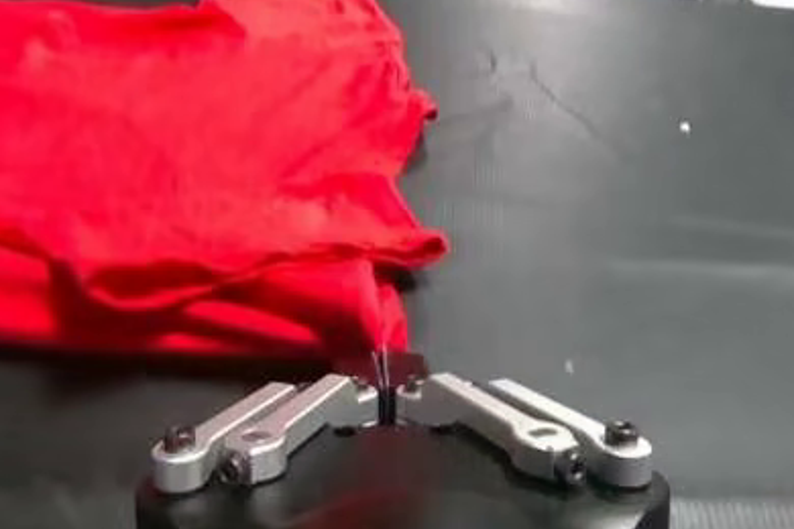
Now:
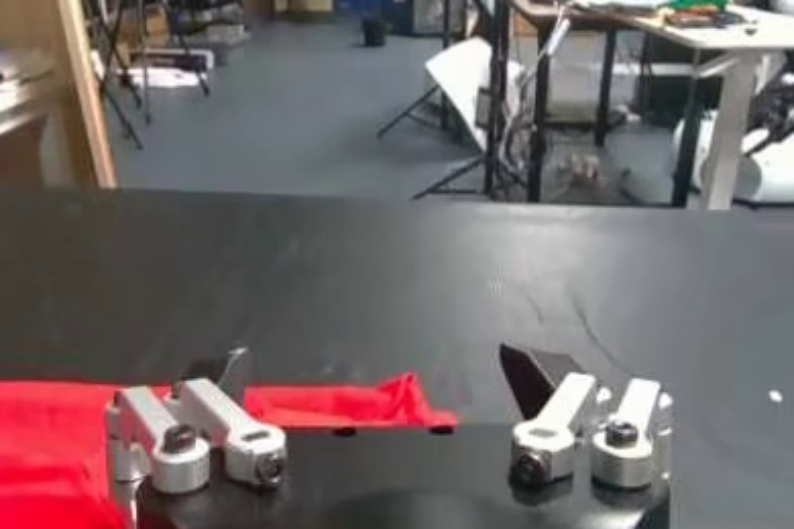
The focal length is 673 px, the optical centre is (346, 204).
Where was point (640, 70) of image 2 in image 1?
out of view
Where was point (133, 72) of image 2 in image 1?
out of view
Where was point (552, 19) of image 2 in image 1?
out of view
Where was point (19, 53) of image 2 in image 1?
out of view
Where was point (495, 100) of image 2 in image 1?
out of view
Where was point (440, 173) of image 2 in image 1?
hidden
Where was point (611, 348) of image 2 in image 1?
[549, 90]
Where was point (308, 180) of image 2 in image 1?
hidden
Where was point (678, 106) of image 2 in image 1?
out of view
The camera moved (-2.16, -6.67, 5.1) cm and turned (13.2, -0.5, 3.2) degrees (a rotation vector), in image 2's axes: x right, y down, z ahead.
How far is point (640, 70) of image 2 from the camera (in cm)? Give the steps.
Match in image 1: out of view, so can't triangulate
Estimated depth ≈ 362.7 cm
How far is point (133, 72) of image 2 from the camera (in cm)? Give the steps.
Match in image 1: out of view, so can't triangulate
Estimated depth ≈ 480.1 cm
